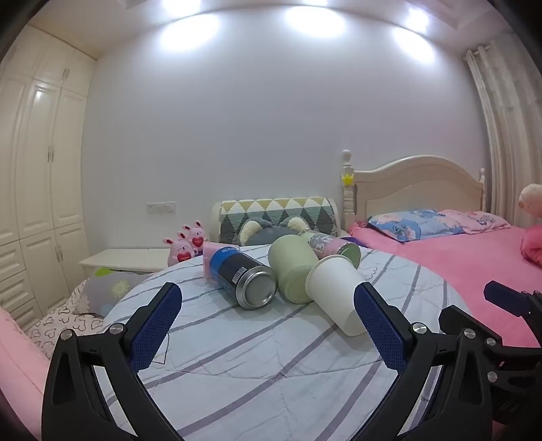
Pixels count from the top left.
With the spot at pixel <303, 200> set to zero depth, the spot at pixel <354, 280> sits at -1.02 metres.
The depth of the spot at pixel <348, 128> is 1.22 metres.
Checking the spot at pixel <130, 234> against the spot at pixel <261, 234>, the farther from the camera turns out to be the spot at pixel <130, 234>.
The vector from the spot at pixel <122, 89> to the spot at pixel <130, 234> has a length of 1.23 metres.
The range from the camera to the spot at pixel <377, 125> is 1.21 metres.
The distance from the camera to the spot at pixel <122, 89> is 1.16 metres.
